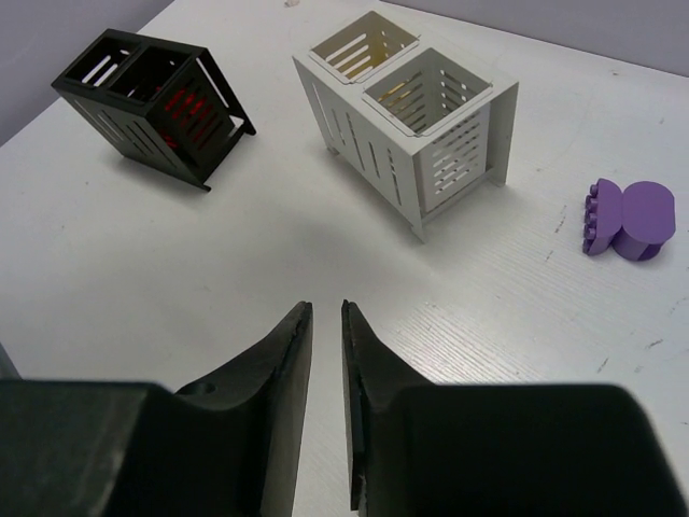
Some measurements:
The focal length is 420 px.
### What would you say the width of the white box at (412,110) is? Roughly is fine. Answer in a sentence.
I'd put it at 21 centimeters.

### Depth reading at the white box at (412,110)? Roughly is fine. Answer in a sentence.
I'd say 41 centimeters.

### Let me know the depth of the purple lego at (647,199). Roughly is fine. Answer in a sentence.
It's roughly 36 centimeters from the lens.

